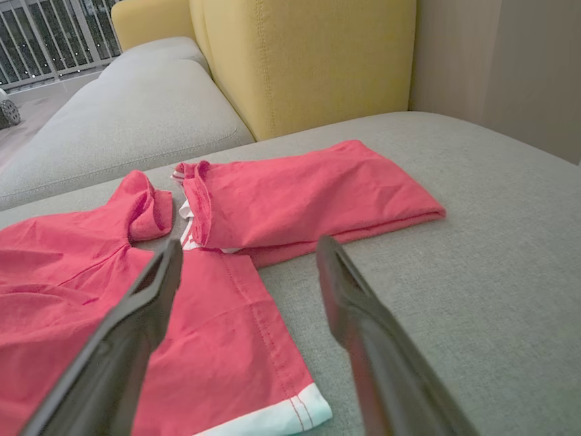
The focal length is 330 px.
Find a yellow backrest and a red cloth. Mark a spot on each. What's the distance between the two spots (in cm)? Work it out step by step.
Yellow backrest: at (301, 11), depth ≈ 54.0 cm
Red cloth: at (334, 191), depth ≈ 28.2 cm
Difference in the image plane ≈ 31.8 cm
Depth difference = 54.0 − 28.2 = 25.8 cm
Straight-line distance = √(difference in the image plane² + depth difference²) = √(31.8² + 25.8²) = 40.9 cm
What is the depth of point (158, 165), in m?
0.661
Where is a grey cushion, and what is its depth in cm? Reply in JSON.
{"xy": [523, 286], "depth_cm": 21.9}
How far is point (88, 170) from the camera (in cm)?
64.0
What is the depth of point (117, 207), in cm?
33.3
